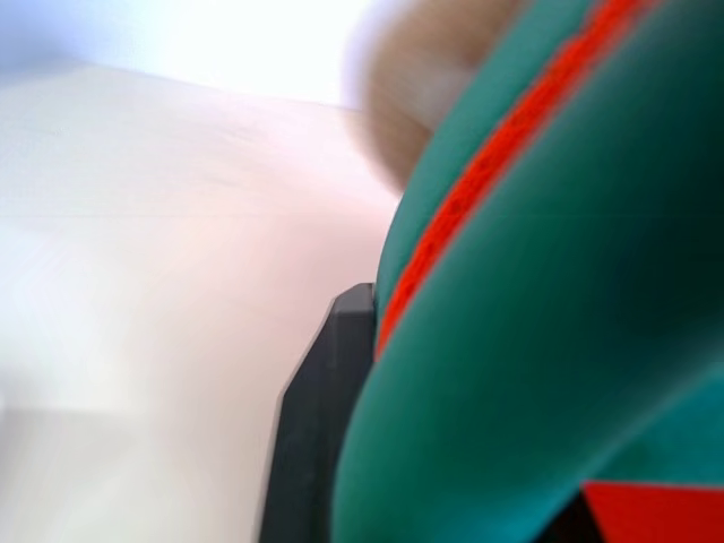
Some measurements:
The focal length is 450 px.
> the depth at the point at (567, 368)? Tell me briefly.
The point at (567, 368) sits 4.9 centimeters from the camera.
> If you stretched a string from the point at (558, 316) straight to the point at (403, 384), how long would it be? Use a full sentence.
The direct distance between the point at (558, 316) and the point at (403, 384) works out to 2.1 centimeters.
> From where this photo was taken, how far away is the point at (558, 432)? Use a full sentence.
By my estimate, the point at (558, 432) is 5.0 centimeters from the camera.
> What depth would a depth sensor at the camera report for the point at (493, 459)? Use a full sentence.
The estimated depth of the point at (493, 459) from the camera is 5.1 centimeters.
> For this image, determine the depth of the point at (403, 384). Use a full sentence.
In camera coordinates, the point at (403, 384) has a depth of 5.8 centimeters.
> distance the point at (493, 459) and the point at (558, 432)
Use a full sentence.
The point at (493, 459) and the point at (558, 432) sit about 0.8 centimeters from each other.
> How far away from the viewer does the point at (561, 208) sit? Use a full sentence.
The point at (561, 208) has a depth from the camera of 5.0 centimeters.
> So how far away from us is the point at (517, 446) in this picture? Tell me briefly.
The point at (517, 446) sits 5.1 centimeters from the camera.
